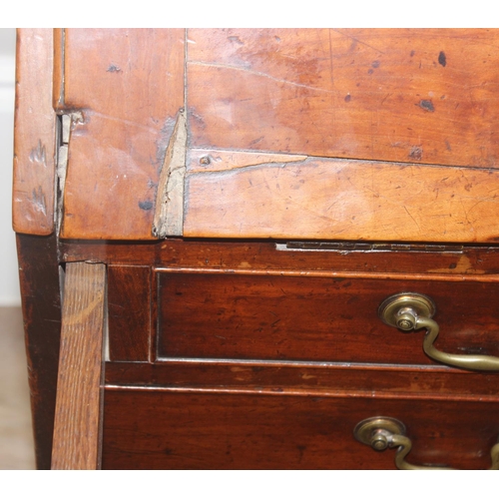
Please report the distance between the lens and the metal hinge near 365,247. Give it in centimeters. Approx. 66.4 centimeters.
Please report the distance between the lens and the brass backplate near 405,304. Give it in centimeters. Approx. 68.6 centimeters.
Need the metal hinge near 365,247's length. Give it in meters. Approx. 0.129 meters.
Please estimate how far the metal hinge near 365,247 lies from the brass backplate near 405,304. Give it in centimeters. Approx. 5.7 centimeters.
